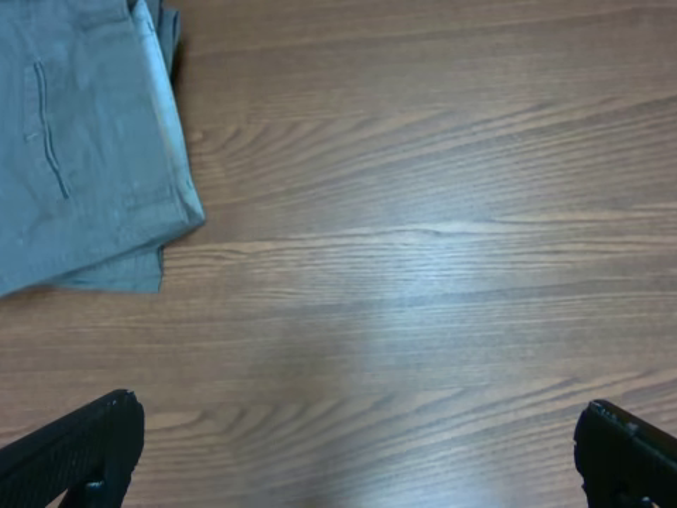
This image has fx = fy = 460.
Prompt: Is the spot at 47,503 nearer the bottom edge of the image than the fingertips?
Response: Yes.

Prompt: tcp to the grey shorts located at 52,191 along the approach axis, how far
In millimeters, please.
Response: 313 millimeters.

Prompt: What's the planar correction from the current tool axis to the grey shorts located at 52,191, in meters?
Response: Shift 0.273 meters to the left and 0.053 meters down.

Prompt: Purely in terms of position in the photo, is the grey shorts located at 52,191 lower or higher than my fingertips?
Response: In the photo, the grey shorts located at 52,191 appears higher than the fingertips.

